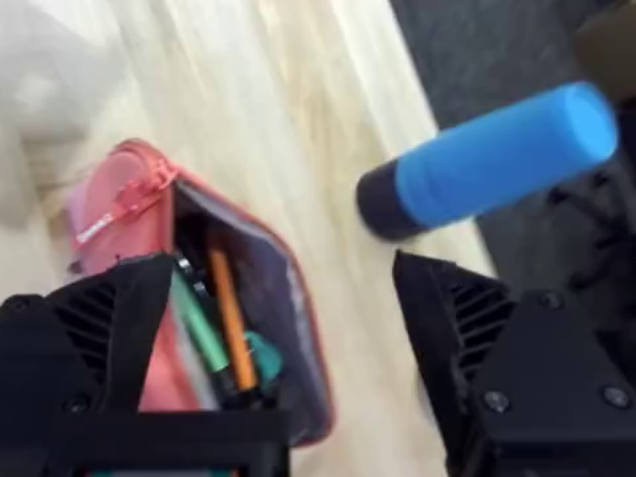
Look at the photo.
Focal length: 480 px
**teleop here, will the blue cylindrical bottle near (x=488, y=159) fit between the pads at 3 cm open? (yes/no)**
no

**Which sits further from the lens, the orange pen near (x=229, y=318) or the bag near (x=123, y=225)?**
orange pen

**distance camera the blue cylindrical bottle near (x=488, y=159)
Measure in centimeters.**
33.9

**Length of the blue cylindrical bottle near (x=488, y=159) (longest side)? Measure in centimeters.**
20.2

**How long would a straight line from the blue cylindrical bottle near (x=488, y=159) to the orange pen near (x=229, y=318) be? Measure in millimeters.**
209

